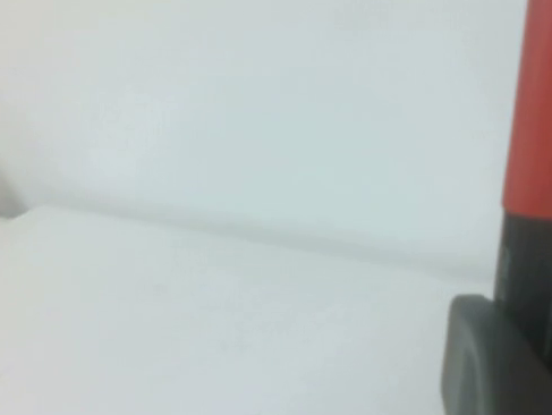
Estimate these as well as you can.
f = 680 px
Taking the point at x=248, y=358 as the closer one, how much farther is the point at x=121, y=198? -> Approximately 19.5 cm.
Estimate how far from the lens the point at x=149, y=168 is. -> The point at x=149, y=168 sits about 62.3 cm away.
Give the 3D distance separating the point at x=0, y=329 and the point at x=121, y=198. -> About 17.1 cm, straight-line.
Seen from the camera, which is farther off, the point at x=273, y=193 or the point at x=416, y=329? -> The more distant is the point at x=273, y=193.
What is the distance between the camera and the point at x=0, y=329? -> Maybe 54.8 cm.
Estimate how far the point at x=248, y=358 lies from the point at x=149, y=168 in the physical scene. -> 23.2 cm or so.
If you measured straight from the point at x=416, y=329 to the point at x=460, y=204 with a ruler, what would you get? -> Roughly 10.3 cm in a straight line.
